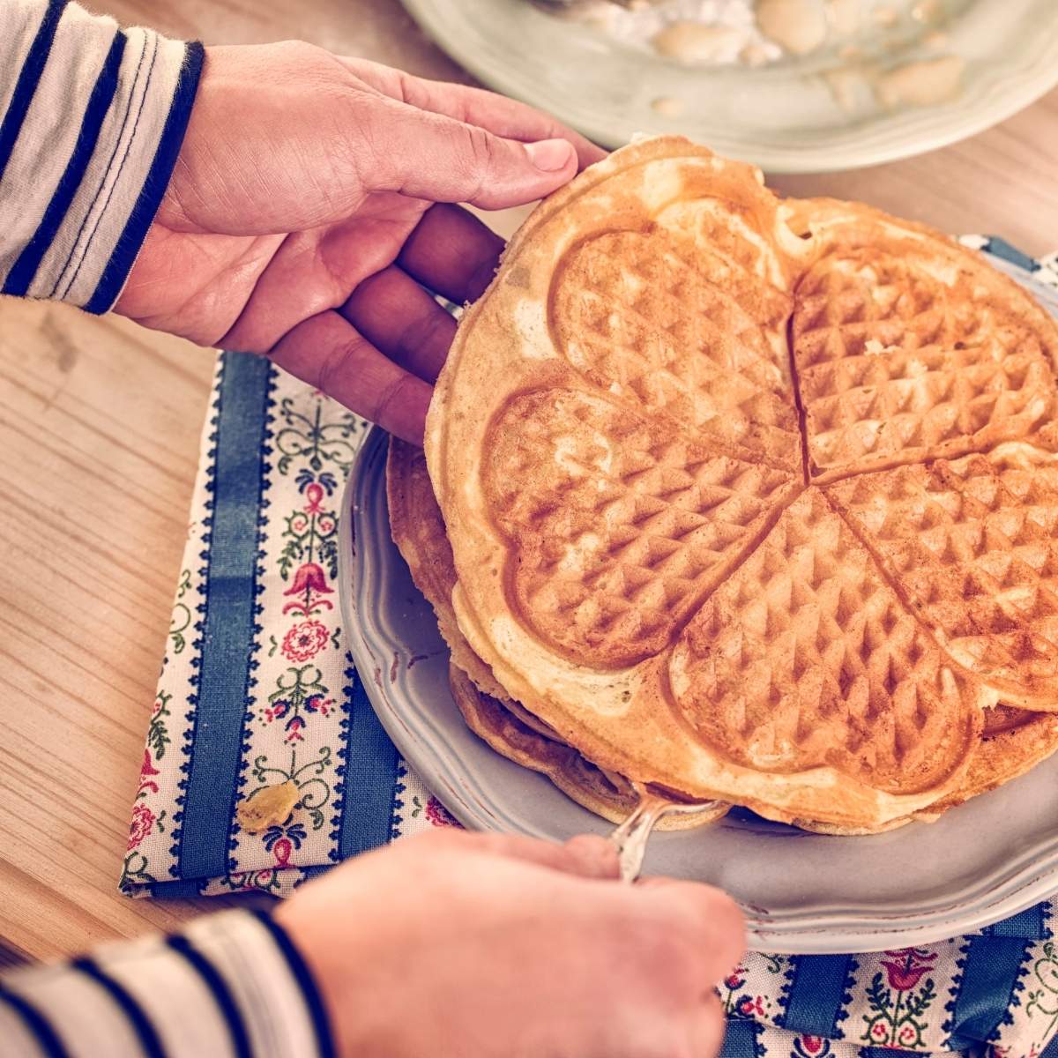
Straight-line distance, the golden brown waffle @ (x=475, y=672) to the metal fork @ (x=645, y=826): 0.063 metres.
